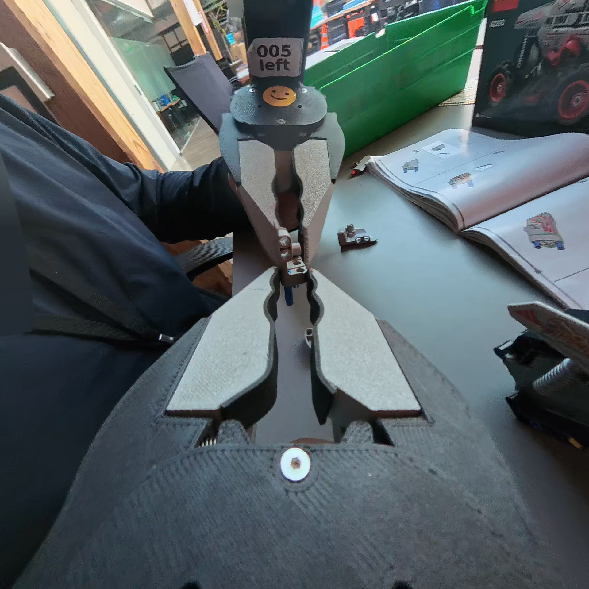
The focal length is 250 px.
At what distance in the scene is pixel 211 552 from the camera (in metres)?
0.04

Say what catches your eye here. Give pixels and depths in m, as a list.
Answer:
- green bin (398,79): 0.354 m

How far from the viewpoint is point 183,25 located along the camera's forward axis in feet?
12.42

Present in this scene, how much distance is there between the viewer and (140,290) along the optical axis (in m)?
0.26

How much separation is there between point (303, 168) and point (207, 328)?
133 mm

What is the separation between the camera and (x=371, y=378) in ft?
0.24

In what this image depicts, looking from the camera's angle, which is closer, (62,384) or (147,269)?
(62,384)

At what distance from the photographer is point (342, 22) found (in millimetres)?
4415

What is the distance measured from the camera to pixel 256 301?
10.5 cm

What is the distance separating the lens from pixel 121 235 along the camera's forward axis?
262mm

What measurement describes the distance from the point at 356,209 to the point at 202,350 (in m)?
0.27

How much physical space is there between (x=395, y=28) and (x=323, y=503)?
0.70m

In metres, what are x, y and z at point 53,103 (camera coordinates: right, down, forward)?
(-0.704, -0.559, 0.722)

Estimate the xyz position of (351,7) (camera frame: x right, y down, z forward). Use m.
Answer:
(0.793, -3.997, 3.442)

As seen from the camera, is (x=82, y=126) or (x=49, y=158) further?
(x=82, y=126)

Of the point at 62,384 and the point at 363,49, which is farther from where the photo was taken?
the point at 363,49

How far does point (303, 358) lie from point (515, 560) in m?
0.16

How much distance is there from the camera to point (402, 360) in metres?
0.08
